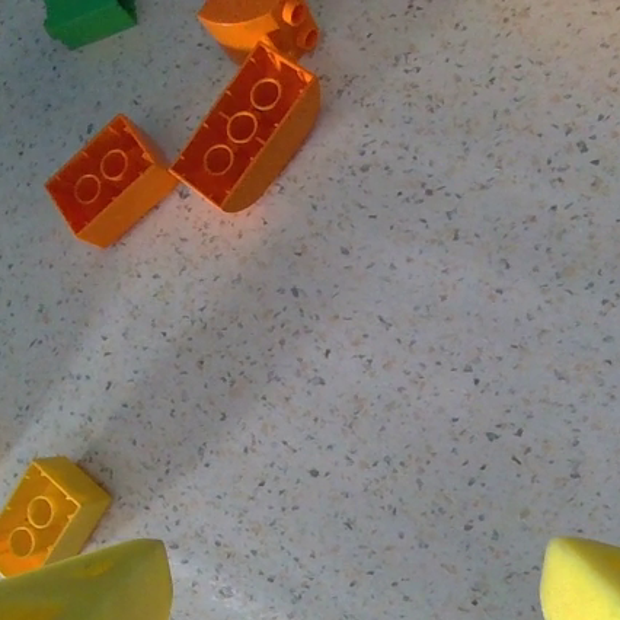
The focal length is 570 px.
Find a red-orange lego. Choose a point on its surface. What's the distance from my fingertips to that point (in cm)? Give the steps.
Where the fingertips would meet: pixel (354, 566), depth: about 9.3 cm
Red-orange lego: pixel (115, 178), depth: about 24.0 cm
Ahead = object depth - fingertip depth = 24.0 - 9.3 = 14.7 cm
Right of the fingertips: about -9.9 cm
Down from the fingertips: about -10.9 cm
Total distance = sqrt(ahead^2 + right^2 + down^2) = sqrt(14.7^2 + (-9.9)^2 + (-10.9)^2) = 20.8 cm
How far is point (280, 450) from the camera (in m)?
0.23
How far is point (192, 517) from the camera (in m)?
0.24
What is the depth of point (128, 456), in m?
0.25
